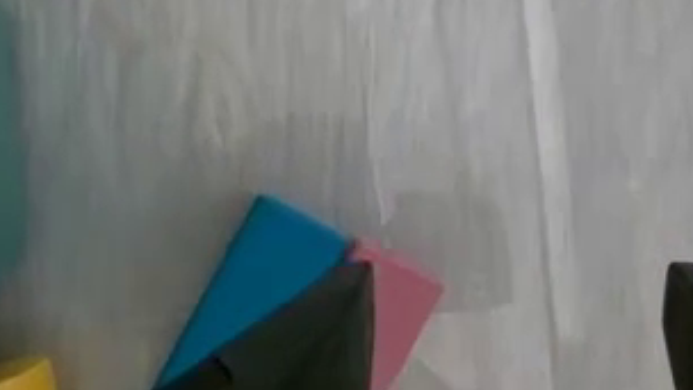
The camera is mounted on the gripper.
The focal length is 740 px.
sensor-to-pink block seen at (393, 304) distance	18.8 centimeters
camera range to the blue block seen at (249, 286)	18.2 centimeters
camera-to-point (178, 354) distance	18.4 centimeters
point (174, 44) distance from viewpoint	19.3 centimeters
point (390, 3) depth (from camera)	19.5 centimeters
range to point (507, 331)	20.0 centimeters
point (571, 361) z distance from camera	20.1 centimeters
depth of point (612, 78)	19.8 centimeters
